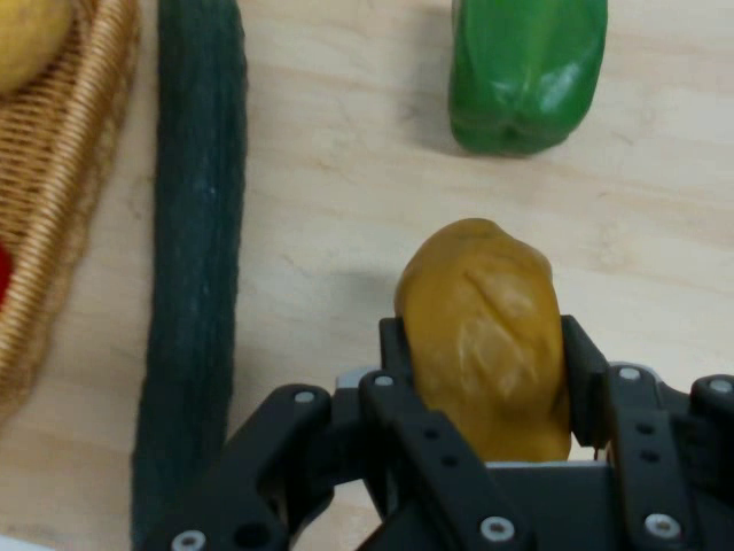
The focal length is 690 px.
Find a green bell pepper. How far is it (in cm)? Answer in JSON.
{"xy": [525, 66], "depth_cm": 27.3}
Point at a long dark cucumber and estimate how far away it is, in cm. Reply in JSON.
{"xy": [202, 68], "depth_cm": 29.8}
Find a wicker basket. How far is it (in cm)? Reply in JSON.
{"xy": [41, 224], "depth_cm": 24.7}
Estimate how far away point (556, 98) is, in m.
0.28
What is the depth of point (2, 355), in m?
0.24
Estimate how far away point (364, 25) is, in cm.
34.7
